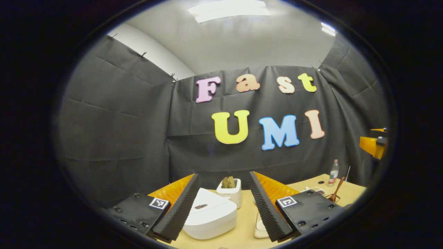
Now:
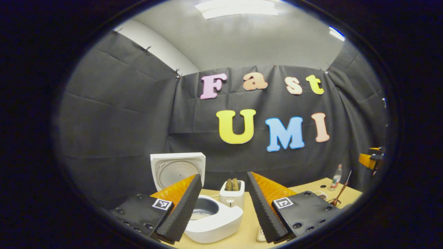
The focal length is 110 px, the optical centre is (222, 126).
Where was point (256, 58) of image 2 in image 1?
[250, 60]
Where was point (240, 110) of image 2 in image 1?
[234, 112]
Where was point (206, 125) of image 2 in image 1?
[202, 127]
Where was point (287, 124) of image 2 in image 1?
[281, 122]
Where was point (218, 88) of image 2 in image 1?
[212, 91]
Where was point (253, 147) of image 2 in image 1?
[248, 147]
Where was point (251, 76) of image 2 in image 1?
[244, 78]
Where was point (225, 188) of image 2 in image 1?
[222, 186]
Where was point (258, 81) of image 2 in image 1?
[250, 83]
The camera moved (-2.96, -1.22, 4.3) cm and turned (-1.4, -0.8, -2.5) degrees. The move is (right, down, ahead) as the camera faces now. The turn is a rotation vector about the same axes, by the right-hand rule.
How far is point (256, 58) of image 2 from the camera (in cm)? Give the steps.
Same point in image 1: (250, 60)
Lens distortion: too large to triangulate
Depth ≈ 217.6 cm
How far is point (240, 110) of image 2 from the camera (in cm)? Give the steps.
Same point in image 1: (234, 112)
Lens distortion: small
With the camera's turn undone = (234, 112) rotated by (1.4, 0.8, 2.5) degrees = (236, 110)
Shift in x = 236 - 240 = -4 px, too small to triangulate
Depth ≈ 101.2 cm
